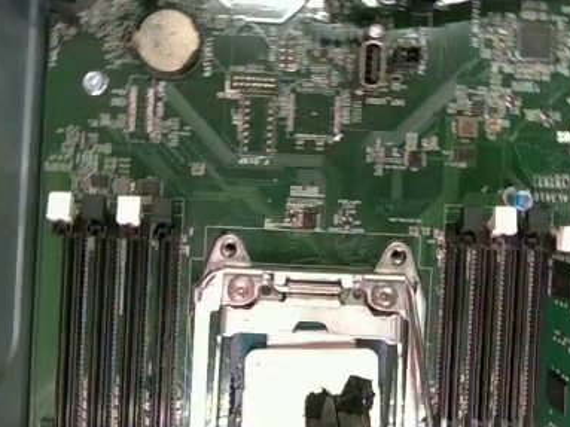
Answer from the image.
The cpu at (276, 400) sits 0.194 m from the camera.
The distance from the camera to the green motherboard at (317, 115) is 0.197 m.
By my estimate, point (98, 341) is 0.198 m from the camera.
